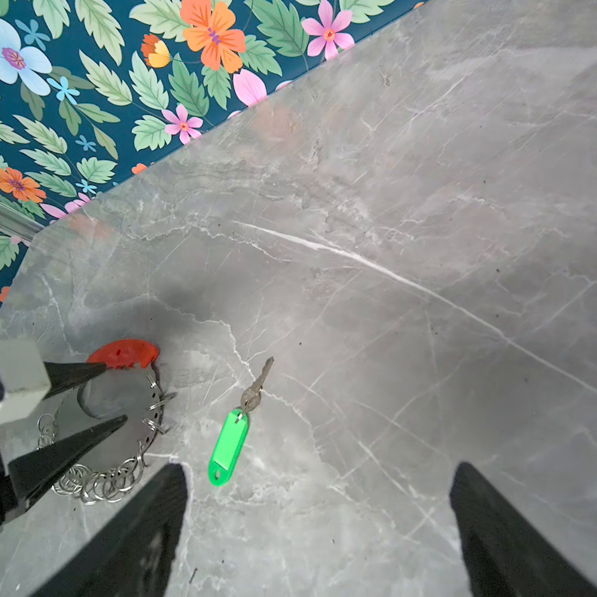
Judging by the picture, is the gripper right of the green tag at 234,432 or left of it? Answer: right
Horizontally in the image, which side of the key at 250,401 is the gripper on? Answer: right
